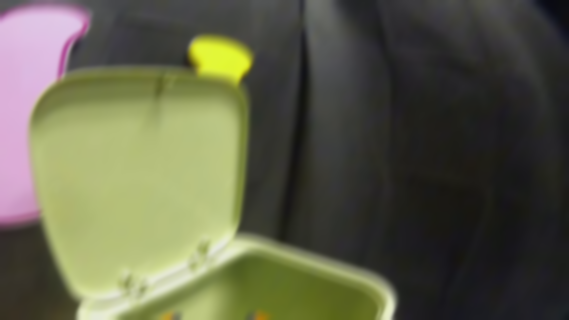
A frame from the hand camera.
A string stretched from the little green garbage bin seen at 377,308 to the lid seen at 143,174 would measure 227 millimeters.
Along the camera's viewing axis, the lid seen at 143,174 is 179 millimeters out.
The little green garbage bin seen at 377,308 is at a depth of 184 millimeters.
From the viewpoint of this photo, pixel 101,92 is 143 millimeters away.
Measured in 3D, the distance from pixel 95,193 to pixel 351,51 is 839 millimeters.
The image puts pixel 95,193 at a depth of 146 millimeters.
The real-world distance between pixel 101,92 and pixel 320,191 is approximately 717 millimeters.
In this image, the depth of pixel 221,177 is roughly 253 millimeters.
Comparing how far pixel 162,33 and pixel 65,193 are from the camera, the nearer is pixel 65,193.
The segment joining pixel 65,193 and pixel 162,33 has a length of 340 millimeters.
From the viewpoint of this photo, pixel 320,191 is 804 millimeters away.
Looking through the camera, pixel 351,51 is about 782 millimeters away.
